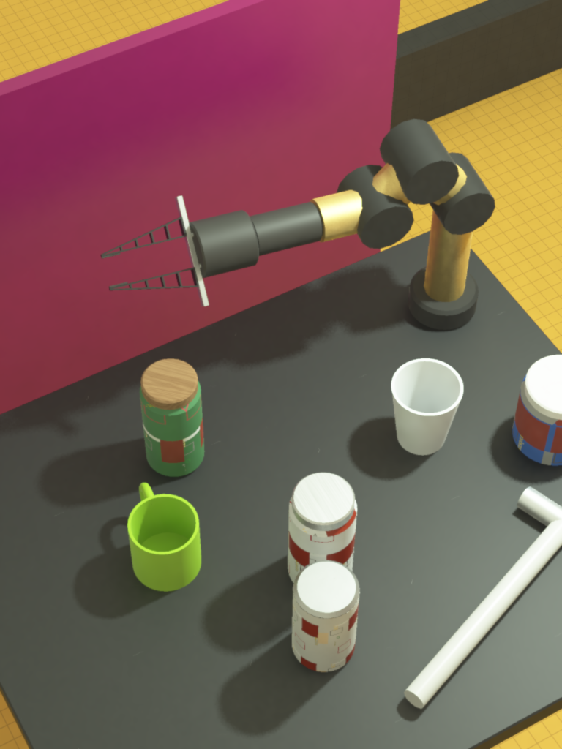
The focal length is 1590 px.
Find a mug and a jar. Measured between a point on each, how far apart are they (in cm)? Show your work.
Mug: at (163, 535), depth ≈ 174.7 cm
Jar: at (321, 522), depth ≈ 159.4 cm
Offset across the image ≈ 17.2 cm
Depth offset = 174.7 - 159.4 = 15.3 cm
Straight-line distance = sqrt(offset across the image^2 + depth offset^2) = sqrt(17.2^2 + 15.3^2) = 23.0 cm
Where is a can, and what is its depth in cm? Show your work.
Location: (325, 615)
Edge pixels: (293, 613), (356, 619)
Size in the image = sqrt((356 - 293)^2 + (619 - 613)^2) = 63 px
Actual size ≈ 6.4 cm
Distance from the camera = focal length * actual size / size in the image = 1590 * 6.4 / 63 = 161.5 cm
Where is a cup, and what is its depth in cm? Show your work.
Location: (425, 396)
Edge pixels: (424, 358), (434, 452)
Size in the image = sqrt((434 - 424)^2 + (452 - 358)^2) = 95 px
Actual size ≈ 11.0 cm
Distance from the camera = focal length * actual size / size in the image = 1590 * 11.0 / 95 = 184.1 cm
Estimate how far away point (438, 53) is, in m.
3.105
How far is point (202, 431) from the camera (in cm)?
177.2
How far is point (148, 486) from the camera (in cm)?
171.2
